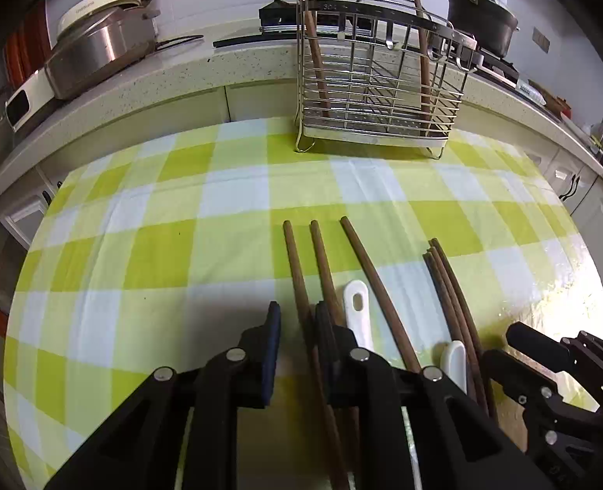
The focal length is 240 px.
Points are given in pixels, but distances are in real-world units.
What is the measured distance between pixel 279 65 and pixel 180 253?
205 millimetres

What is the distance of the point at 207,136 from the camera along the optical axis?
0.247m

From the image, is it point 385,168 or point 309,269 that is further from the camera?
point 385,168

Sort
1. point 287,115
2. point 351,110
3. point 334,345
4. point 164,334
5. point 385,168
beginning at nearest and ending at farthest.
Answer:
point 334,345 < point 164,334 < point 351,110 < point 385,168 < point 287,115

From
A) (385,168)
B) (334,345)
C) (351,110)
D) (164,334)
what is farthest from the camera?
(385,168)

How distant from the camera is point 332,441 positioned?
90mm

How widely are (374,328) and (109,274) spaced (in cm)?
19.5

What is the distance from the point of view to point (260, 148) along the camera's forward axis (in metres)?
0.226

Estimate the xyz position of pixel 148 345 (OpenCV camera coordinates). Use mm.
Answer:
(-94, 61, 116)

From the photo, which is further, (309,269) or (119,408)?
(309,269)

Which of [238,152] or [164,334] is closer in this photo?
[164,334]

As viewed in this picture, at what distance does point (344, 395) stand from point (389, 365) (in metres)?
0.018

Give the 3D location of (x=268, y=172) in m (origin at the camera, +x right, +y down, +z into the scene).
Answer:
(-0.029, -0.064, 0.203)

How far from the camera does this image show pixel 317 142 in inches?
9.13

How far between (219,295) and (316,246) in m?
0.069

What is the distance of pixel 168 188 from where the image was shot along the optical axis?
19.5 centimetres

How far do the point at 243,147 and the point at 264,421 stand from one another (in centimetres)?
23.4

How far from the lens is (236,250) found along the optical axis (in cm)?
15.6

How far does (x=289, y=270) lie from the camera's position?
148 mm

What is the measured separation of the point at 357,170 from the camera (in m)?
0.206

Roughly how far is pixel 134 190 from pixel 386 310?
0.816ft

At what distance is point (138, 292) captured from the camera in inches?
5.35

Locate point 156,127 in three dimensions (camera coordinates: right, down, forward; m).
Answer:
(-0.187, -0.155, 0.243)
